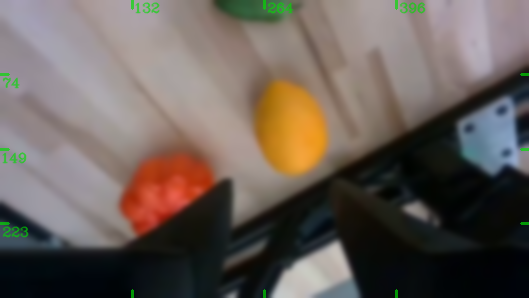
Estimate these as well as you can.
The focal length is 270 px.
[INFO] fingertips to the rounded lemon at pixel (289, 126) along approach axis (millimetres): 89
